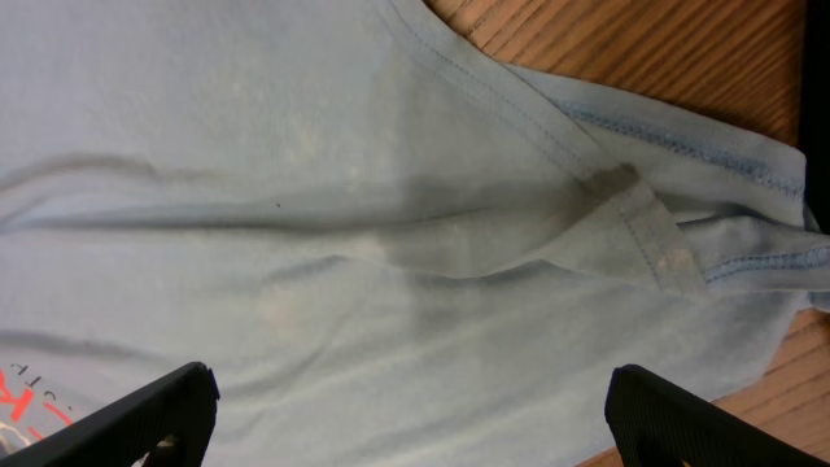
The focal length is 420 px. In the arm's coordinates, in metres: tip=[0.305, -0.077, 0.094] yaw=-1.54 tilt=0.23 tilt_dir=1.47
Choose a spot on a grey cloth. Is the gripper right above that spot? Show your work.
Grey cloth: pixel (387, 221)
Where the gripper would land: (463, 226)
Gap right in the image ≈ -0.036 m
Gap up in the image ≈ -0.002 m
Image right, in the arm's axes = (cos(yaw), sin(yaw)) = (cos(-1.54), sin(-1.54)) = (0.031, -1.000)
Image up, in the arm's axes = (-sin(yaw), cos(yaw)) = (1.000, 0.031)
Move = gap right · image right + gap up · image up = -0.036 · (0.031, -1.000) + (-0.002) · (1.000, 0.031) = (-0.003, 0.036) m
Goal = tip + move = (0.305, -0.077) + (-0.003, 0.036) = (0.302, -0.041) m
Distance to move = √((-0.003)² + 0.036²) = 0.036 m
Lined up (within 0.02 m)? 0.036 ≥ 0.02, so no
